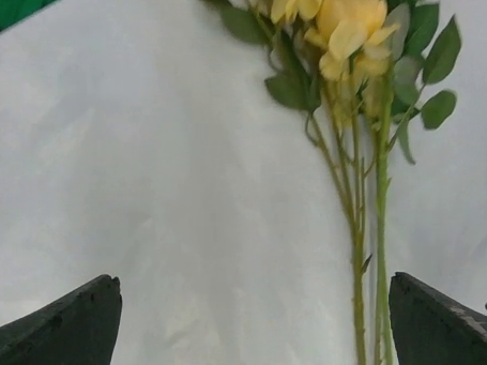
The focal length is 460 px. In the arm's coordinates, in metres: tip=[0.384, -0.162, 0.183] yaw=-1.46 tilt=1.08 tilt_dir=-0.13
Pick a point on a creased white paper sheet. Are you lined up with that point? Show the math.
Creased white paper sheet: at (95, 153)
Going straight down, the gripper lands at: (150, 290)
Offset right in the image ≈ -0.037 m
Offset up in the image ≈ 0.084 m
Image right, in the arm's axes = (cos(yaw), sin(yaw)) = (cos(-1.46), sin(-1.46)) = (0.111, -0.994)
Image up, in the arm's axes = (-sin(yaw), cos(yaw)) = (0.994, 0.111)
Move = offset right · image right + offset up · image up = -0.037 · (0.111, -0.994) + 0.084 · (0.994, 0.111) = (0.079, 0.046) m
Target = tip + move = (0.384, -0.162) + (0.079, 0.046) = (0.463, -0.116) m
Length of the move = √(0.079² + 0.046²) = 0.091 m
Lined up (within 0.02 m)? 0.091 ≥ 0.02, so no
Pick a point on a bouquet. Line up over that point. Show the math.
Bouquet: at (340, 23)
Going straight down, the gripper lands at: (150, 290)
Offset right in the image ≈ 0.110 m
Offset up in the image ≈ 0.179 m
Image right, in the arm's axes = (cos(yaw), sin(yaw)) = (cos(-1.46), sin(-1.46)) = (0.111, -0.994)
Image up, in the arm's axes = (-sin(yaw), cos(yaw)) = (0.994, 0.111)
Move = offset right · image right + offset up · image up = 0.110 · (0.111, -0.994) + 0.179 · (0.994, 0.111) = (0.190, -0.089) m
Target = tip + move = (0.384, -0.162) + (0.190, -0.089) = (0.574, -0.251) m
Length of the move = √(0.190² + (-0.089)²) = 0.210 m
Lined up before moving (within 0.02 m)? 0.210 ≥ 0.02, so no
